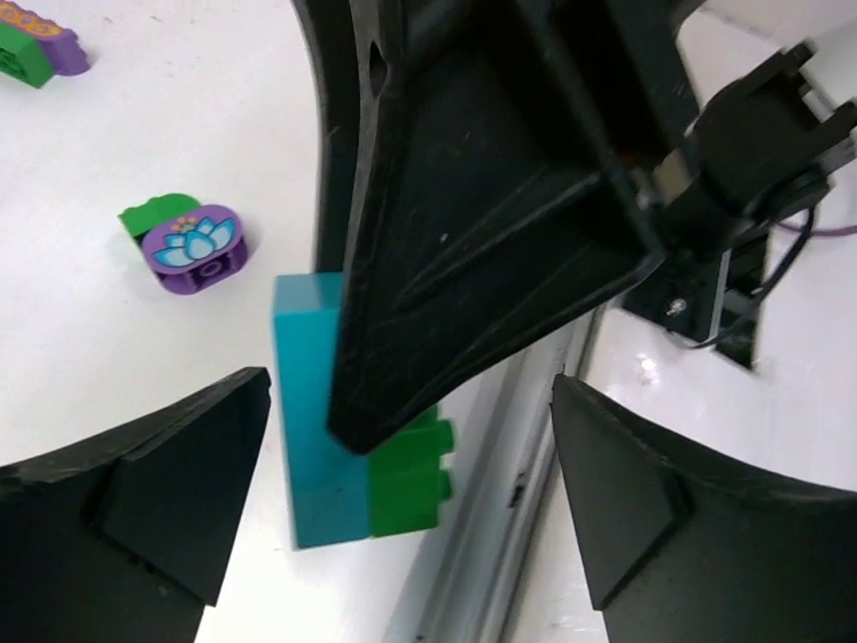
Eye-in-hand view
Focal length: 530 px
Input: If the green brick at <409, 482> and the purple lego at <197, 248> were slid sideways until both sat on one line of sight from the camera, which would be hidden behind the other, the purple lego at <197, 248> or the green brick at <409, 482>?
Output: the purple lego
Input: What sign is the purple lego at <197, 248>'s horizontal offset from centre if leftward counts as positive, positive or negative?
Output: positive
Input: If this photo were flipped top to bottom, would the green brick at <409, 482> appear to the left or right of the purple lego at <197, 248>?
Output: right
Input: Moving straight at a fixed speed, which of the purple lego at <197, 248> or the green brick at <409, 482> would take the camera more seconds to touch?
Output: the purple lego
